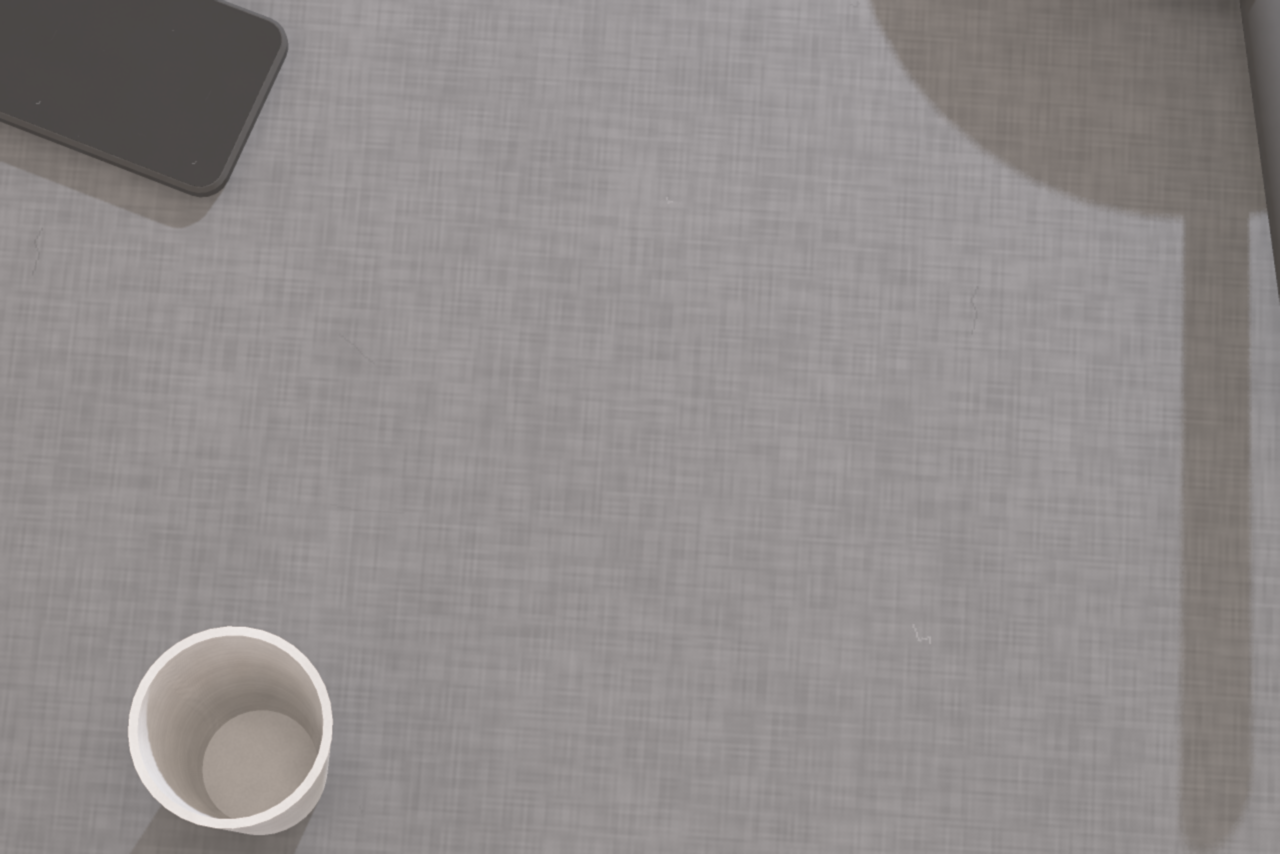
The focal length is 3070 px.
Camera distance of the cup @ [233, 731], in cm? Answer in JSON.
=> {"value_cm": 111.0}
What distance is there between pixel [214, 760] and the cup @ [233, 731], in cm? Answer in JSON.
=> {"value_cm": 1.2}
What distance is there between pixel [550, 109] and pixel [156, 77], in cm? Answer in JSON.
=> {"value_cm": 15.1}
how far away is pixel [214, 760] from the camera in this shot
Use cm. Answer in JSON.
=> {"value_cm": 110.8}
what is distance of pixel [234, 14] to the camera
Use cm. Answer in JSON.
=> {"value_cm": 118.1}
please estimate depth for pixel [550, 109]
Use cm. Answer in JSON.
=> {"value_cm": 117.9}
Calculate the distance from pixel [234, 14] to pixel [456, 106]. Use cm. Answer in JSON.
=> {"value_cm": 9.3}
